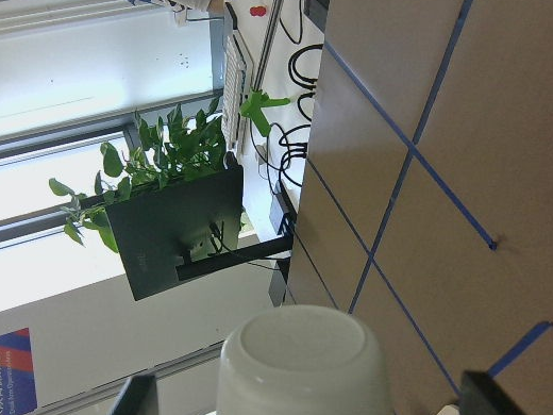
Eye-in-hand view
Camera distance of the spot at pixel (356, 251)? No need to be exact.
0.83 m.
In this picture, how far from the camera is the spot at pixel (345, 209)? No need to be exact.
0.83 m.
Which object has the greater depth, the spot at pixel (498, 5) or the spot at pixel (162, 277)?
The spot at pixel (162, 277).
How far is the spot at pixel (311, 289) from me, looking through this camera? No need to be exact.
1.11 m.
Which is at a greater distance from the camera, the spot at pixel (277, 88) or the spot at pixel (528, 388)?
The spot at pixel (277, 88).
